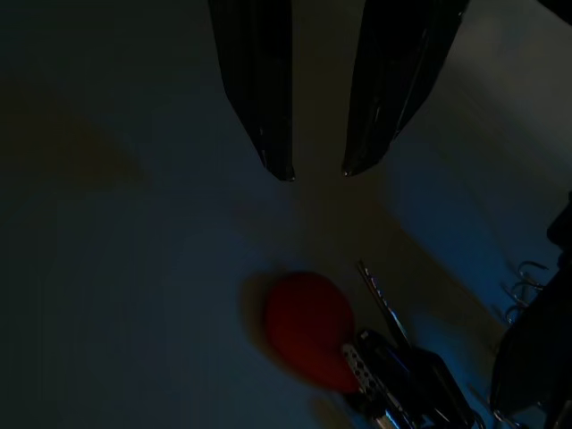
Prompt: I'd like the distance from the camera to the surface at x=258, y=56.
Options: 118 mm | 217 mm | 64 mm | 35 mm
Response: 64 mm

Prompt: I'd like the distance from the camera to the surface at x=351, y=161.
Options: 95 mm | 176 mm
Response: 95 mm

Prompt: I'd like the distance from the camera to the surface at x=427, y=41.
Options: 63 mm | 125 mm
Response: 63 mm

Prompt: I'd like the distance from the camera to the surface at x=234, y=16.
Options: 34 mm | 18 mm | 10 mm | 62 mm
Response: 62 mm

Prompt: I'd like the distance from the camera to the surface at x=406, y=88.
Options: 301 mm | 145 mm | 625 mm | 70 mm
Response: 70 mm

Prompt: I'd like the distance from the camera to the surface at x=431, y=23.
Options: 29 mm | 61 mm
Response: 61 mm

